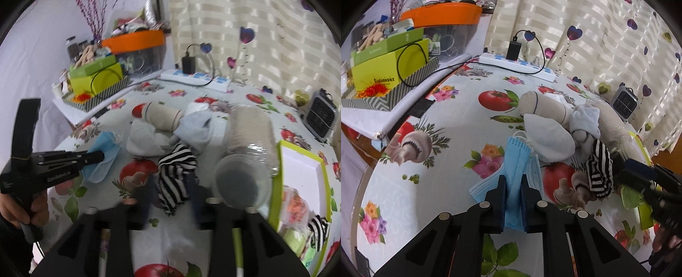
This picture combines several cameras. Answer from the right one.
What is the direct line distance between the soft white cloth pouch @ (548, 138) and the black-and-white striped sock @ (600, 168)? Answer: It comes to 9 cm.
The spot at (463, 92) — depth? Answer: That's 23 cm.
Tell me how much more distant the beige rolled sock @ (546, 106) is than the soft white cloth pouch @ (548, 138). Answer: About 3 cm.
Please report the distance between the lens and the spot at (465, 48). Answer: 43 cm, roughly.
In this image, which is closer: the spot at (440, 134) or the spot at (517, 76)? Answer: The spot at (440, 134) sits closer.
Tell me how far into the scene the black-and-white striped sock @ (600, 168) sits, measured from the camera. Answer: 15 cm, roughly.
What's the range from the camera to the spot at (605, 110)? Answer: Depth: 22 cm.
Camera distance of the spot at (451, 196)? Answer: The spot at (451, 196) sits about 12 cm away.
